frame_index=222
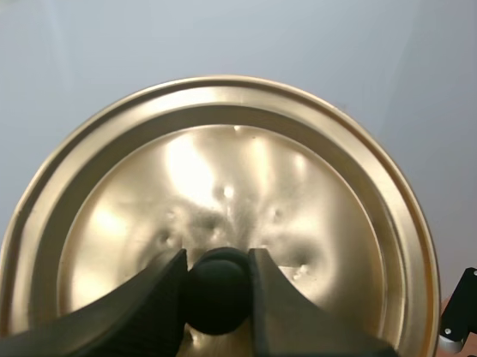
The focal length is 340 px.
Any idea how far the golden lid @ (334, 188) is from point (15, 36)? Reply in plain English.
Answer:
The distance is about 40.8 centimetres.
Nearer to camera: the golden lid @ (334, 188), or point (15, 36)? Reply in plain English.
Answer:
Looks like the golden lid @ (334, 188).
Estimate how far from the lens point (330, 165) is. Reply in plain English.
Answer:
Approximately 14.2 centimetres.
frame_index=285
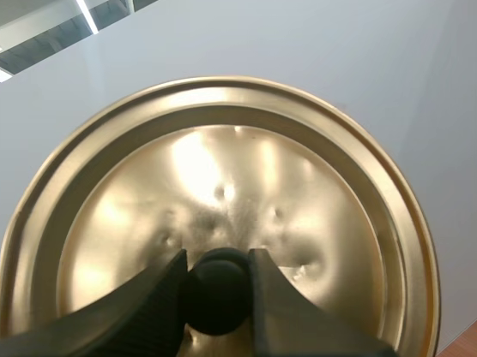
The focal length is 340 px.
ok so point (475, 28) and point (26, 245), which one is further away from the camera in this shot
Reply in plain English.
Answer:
That would be point (475, 28).
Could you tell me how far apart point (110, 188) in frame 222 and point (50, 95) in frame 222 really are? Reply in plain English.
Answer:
Close to 31.7 centimetres.
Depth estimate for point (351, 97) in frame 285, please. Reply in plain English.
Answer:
About 52.2 centimetres from the camera.
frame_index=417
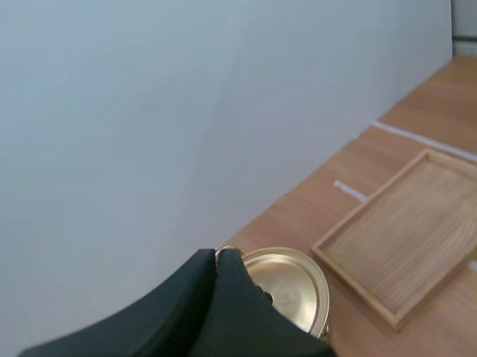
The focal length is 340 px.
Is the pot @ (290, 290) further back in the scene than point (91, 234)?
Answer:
No.
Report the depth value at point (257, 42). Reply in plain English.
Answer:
Point (257, 42) sits about 48.1 centimetres away.
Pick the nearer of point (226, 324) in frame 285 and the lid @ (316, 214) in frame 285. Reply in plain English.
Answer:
Should be point (226, 324) in frame 285.
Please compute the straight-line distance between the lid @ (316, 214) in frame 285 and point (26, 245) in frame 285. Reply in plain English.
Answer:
That's roughly 11.5 centimetres.
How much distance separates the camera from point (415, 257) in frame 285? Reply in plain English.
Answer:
Maybe 12.6 centimetres.
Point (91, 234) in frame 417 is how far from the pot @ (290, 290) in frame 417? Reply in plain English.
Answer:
~29.2 centimetres
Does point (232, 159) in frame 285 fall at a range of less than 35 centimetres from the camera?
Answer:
Yes.
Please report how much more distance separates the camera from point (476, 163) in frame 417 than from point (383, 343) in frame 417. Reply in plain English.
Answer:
My estimate is 11.4 centimetres.
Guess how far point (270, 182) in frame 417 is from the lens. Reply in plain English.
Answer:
It's 60.7 centimetres away.
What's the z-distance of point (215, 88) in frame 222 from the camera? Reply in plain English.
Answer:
Looks like 13.9 centimetres.
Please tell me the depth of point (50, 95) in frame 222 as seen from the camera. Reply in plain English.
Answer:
Somewhere near 39.6 centimetres.
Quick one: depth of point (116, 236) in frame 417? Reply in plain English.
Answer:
It's 50.9 centimetres away.
